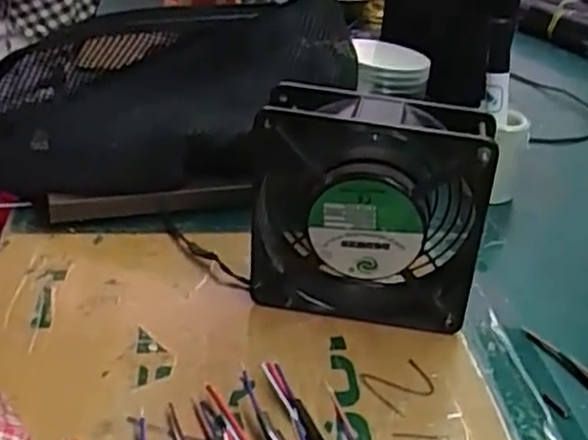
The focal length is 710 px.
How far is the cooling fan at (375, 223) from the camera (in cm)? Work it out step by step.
Edges: (254, 163), (490, 200)
Physical size ≈ 12.9 cm
Apparent size = √((490 - 254)² + (200 - 163)²) = 239 px
Depth = focal length · physical size / apparent size = 710 · 12.9 / 239 = 38.3 cm
